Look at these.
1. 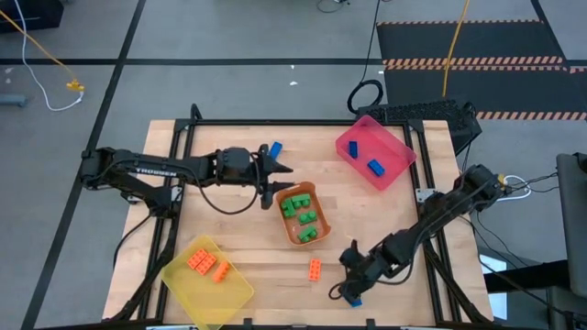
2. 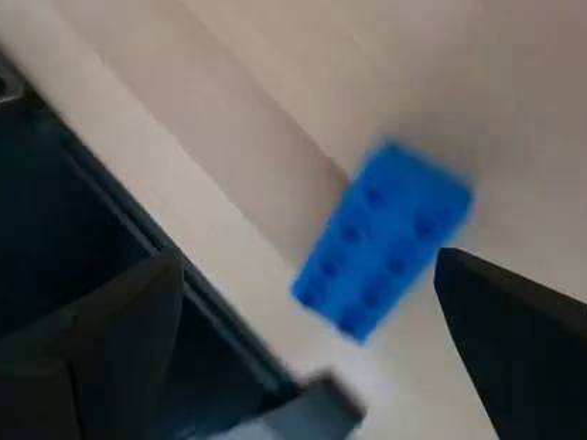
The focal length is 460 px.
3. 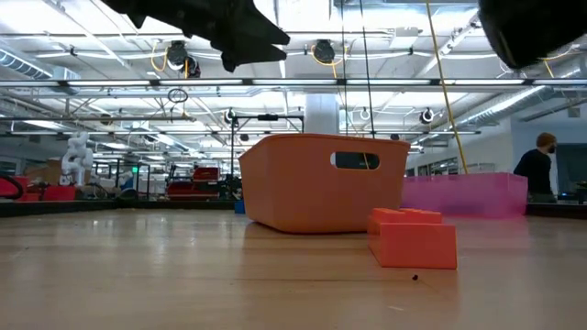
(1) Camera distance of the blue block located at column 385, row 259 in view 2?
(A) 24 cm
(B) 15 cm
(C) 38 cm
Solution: B
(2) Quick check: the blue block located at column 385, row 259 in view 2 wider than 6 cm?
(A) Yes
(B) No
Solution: B
